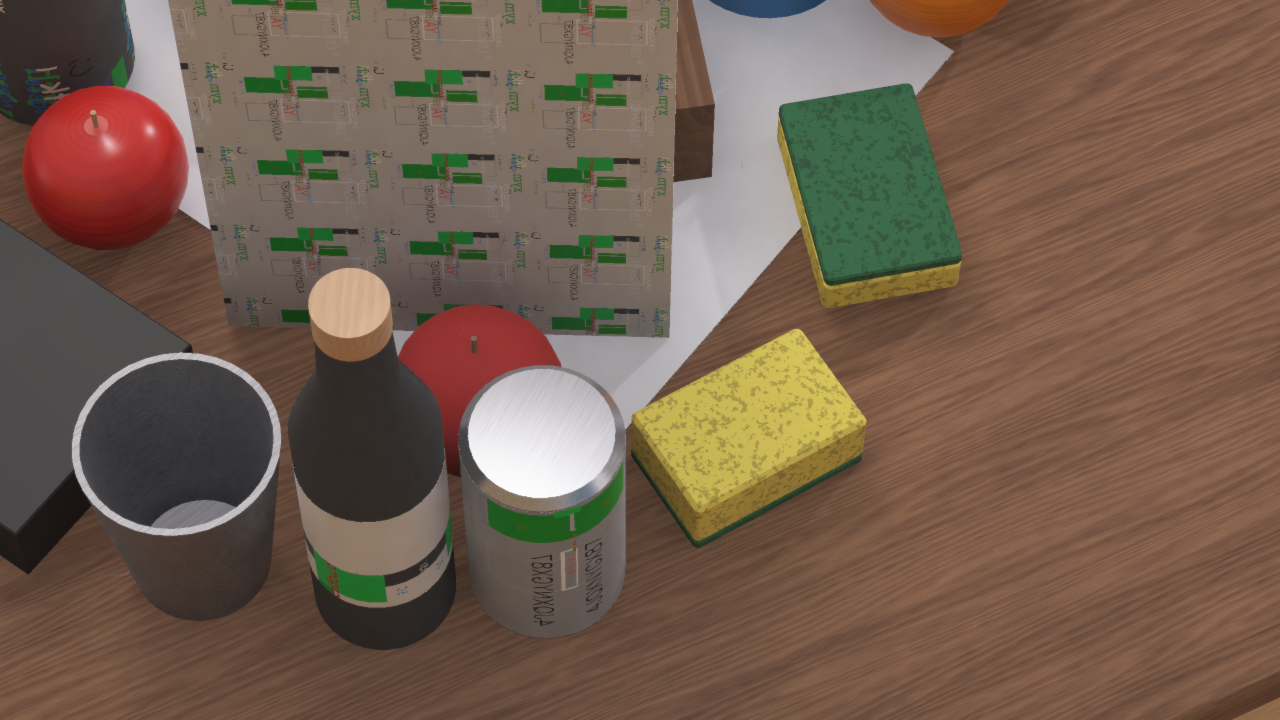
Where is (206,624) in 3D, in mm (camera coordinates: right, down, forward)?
(-182, 111, 1486)

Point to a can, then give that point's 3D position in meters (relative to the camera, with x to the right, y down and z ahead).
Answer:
[544, 500], at (-0.037, 0.055, 1.379)

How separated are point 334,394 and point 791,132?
331 mm

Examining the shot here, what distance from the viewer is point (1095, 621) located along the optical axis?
1489 millimetres

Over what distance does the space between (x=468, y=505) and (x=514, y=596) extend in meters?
0.054

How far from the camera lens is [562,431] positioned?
139.4 cm

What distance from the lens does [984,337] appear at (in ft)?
5.112

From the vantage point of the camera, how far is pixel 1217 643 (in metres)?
1.484

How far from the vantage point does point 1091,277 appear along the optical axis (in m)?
1.574

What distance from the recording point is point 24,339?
1512 millimetres

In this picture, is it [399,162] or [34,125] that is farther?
[34,125]

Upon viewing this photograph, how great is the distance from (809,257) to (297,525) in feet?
0.847

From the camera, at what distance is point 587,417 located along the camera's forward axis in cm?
139.7

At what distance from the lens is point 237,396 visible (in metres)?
1.441

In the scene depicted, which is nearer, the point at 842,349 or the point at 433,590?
the point at 433,590

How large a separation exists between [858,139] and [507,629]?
277 mm

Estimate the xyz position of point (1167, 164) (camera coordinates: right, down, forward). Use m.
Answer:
(0.239, -0.089, 1.605)

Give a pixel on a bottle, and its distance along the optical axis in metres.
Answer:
[370,473], 1.354 metres

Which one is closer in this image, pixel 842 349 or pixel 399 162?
pixel 399 162
